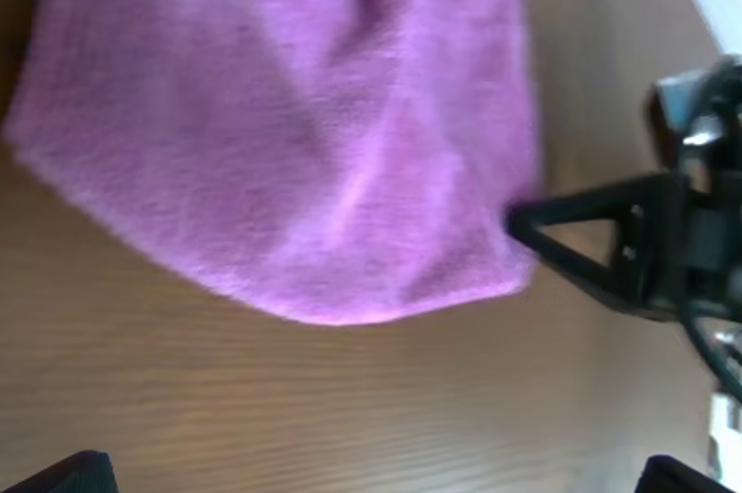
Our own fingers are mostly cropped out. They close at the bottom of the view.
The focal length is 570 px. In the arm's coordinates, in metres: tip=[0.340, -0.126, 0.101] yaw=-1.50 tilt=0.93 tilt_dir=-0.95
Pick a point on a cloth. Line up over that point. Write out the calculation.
Cloth: at (273, 115)
Going straight down, the gripper lands at: (83, 386)
Offset right in the picture ≈ 0.065 m
Offset up in the picture ≈ 0.094 m
Picture right, in the arm's axes = (cos(yaw), sin(yaw)) = (cos(-1.50), sin(-1.50)) = (0.071, -0.997)
Picture up, in the arm's axes = (-sin(yaw), cos(yaw)) = (0.997, 0.071)
Move = offset right * picture right + offset up * picture up = 0.065 * (0.071, -0.997) + 0.094 * (0.997, 0.071) = (0.098, -0.058) m
Target = tip + move = (0.340, -0.126) + (0.098, -0.058) = (0.438, -0.184) m
Length of the move = sqrt(0.098^2 + (-0.058)^2) = 0.114 m
Lined up before moving (within 0.02 m)? 0.114 >= 0.02, so no
